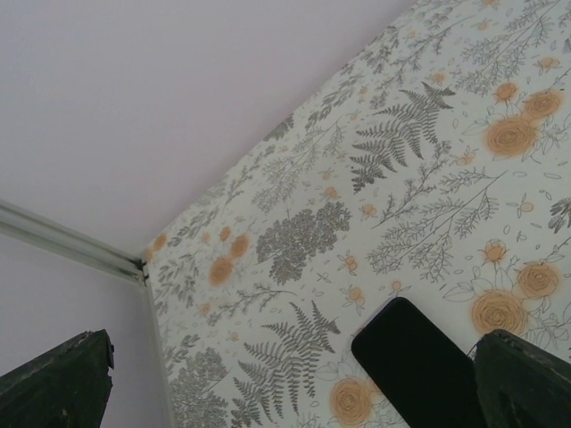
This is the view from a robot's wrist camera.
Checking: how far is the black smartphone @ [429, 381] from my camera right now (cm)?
It's 30.8 cm away.

